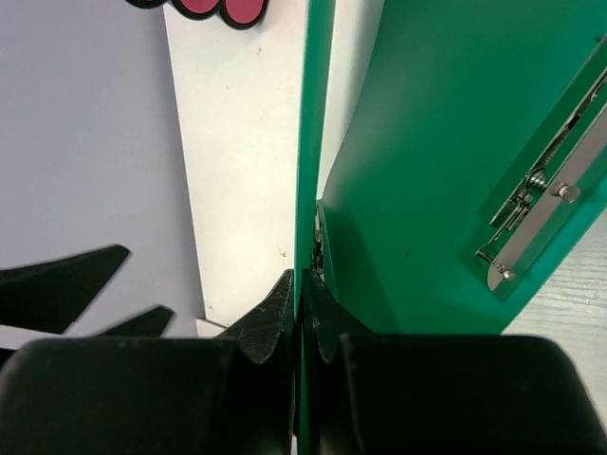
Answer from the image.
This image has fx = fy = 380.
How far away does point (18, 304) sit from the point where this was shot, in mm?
228 mm

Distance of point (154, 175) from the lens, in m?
0.723 m

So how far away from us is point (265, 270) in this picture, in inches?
21.6 in

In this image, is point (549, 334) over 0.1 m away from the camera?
yes

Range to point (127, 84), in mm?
696 mm

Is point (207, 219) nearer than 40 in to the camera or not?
yes

